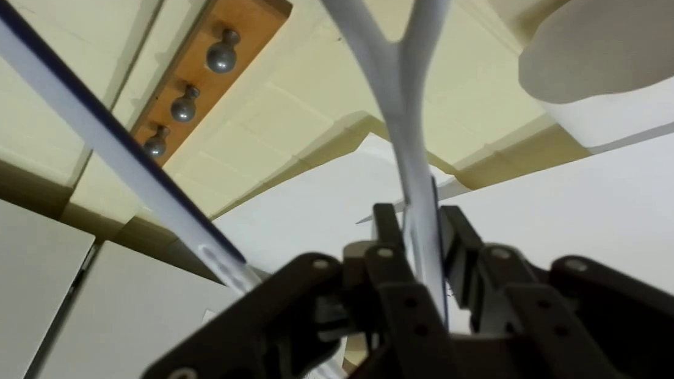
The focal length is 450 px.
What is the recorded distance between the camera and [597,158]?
32.4cm

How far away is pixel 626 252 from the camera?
0.475m

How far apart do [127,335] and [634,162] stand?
2.194 ft

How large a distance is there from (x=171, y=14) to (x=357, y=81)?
0.145 metres

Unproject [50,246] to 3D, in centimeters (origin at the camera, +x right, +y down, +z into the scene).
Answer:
(-40.8, 8.1, 63.7)

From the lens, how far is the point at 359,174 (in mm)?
450

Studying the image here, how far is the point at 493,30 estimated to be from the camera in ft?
0.963

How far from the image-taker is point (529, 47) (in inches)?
10.66

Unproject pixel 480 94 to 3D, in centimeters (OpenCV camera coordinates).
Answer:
(11.1, -7.3, 34.5)

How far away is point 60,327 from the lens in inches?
24.72

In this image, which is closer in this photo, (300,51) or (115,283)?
(300,51)

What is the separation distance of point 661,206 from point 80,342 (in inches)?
27.88

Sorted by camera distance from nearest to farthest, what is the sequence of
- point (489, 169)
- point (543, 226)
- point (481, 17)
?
point (481, 17) < point (489, 169) < point (543, 226)

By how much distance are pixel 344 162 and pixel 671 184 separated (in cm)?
25.8

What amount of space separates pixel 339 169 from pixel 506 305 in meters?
0.349

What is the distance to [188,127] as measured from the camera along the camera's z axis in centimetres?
39.9

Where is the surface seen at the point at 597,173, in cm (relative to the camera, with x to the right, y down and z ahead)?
(19.9, -1.3, 34.4)

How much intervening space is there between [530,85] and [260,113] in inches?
9.73

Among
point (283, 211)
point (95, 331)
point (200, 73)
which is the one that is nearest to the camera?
point (200, 73)

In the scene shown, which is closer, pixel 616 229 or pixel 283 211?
pixel 616 229

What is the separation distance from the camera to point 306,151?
459 millimetres

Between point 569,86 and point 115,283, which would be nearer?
point 569,86

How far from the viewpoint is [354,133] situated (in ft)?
1.370
